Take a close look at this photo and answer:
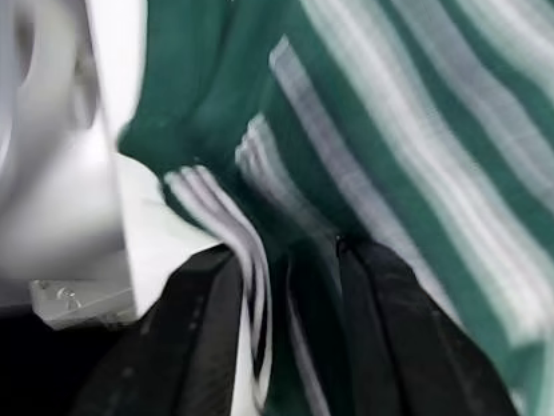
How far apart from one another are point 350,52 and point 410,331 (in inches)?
2.55

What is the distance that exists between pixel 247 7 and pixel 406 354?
95 mm

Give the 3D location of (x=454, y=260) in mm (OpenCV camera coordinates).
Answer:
(41, 12, 92)

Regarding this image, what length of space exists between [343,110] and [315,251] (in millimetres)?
35

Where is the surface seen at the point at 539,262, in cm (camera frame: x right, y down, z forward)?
(6.0, 1.2, 8.9)

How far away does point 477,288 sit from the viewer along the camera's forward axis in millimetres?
90

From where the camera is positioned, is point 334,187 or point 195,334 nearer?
point 195,334

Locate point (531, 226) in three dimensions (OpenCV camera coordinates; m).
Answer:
(0.059, 0.004, 0.089)

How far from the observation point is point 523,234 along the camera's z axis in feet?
0.294

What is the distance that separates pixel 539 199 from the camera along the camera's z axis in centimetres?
8.9

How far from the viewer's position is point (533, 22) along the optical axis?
0.284ft

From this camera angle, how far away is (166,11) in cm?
11.8

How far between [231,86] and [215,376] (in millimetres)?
72

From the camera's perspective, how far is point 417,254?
0.093 m

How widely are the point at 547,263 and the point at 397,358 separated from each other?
2.13 inches

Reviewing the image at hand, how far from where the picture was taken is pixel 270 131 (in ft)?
0.346

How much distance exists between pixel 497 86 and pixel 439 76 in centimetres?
1.3

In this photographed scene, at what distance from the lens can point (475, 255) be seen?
3.56 inches

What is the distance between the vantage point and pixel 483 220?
0.090 meters

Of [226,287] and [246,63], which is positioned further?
[246,63]
